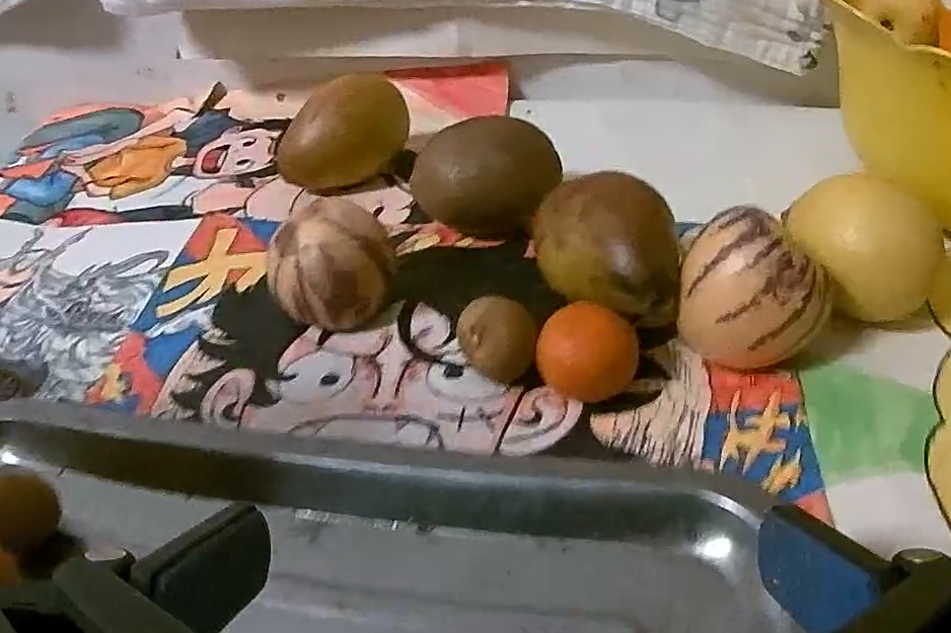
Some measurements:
<question>Would a finger opening of 3 cm be too small for the striped pale melon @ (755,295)? (yes/no)</question>
<answer>Yes.</answer>
<question>Seen from the camera, does the striped pale melon have to move closer or farther to get over to the brown fruit @ (350,126)?</question>
<answer>Farther.</answer>
<question>If the robot picked up the striped pale melon, would it need to carry it left or right to reach the brown fruit @ (350,126)?</question>
<answer>Left.</answer>
